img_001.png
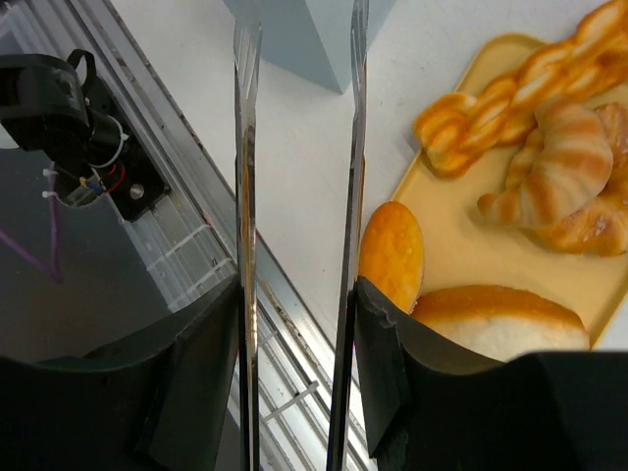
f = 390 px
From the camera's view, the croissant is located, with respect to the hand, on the right.
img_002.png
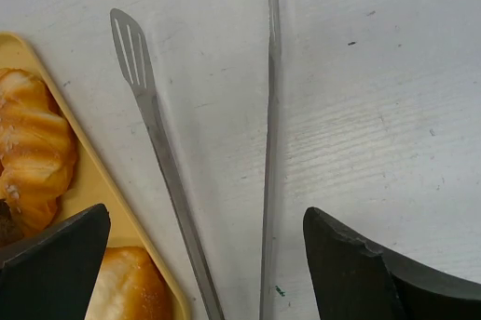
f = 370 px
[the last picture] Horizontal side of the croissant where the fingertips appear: right
